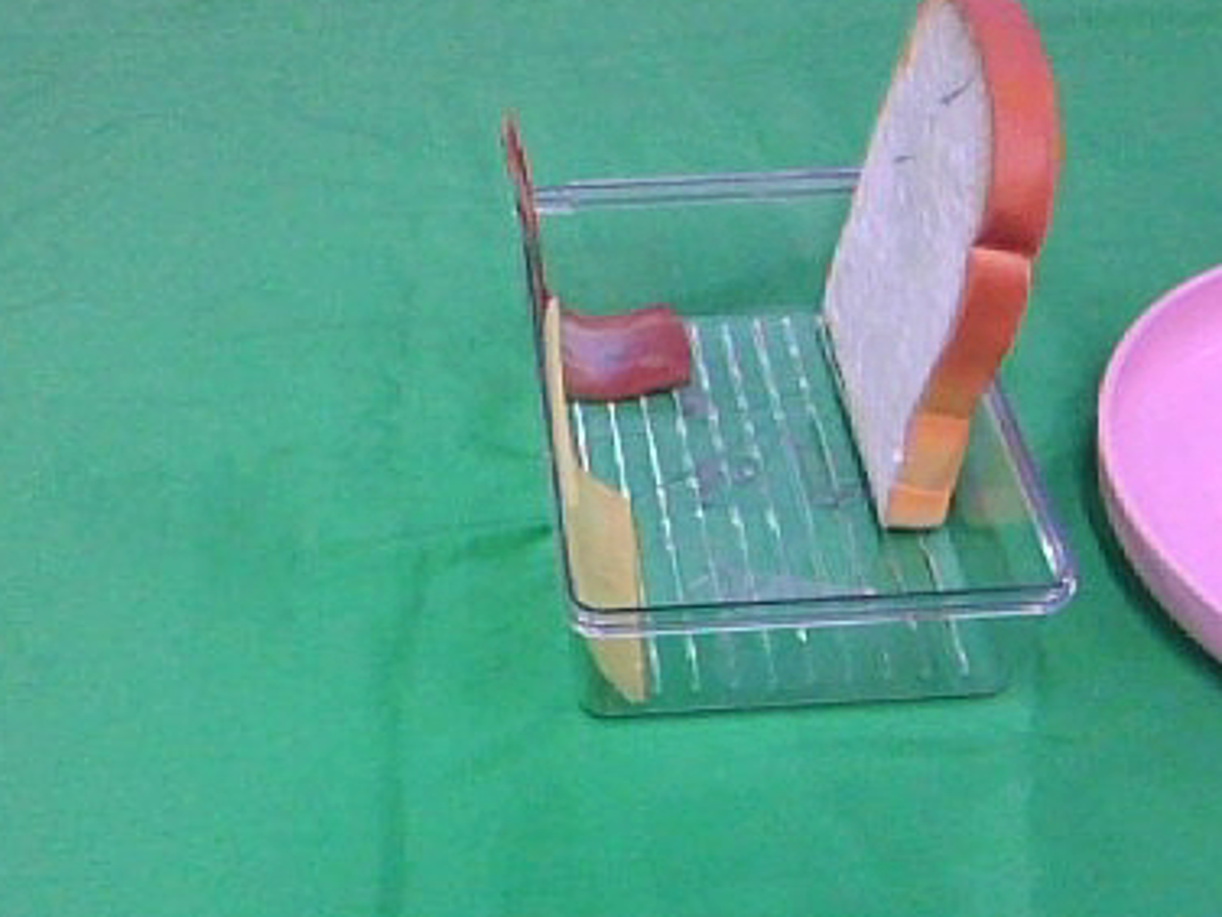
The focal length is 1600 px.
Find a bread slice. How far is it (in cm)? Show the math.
Location: (940, 235)
Edge pixels: (868, 474), (1016, 6)
Span in the image = sqrt((1016 - 868)^2 + (474 - 6)^2) = 491 px
Actual span ≈ 13.7 cm
Distance from the camera = focal length * actual span / span in the image = 1600 * 13.7 / 491 = 44.6 cm
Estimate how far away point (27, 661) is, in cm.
45.8
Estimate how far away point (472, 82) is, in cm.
65.4
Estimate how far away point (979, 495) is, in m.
0.47
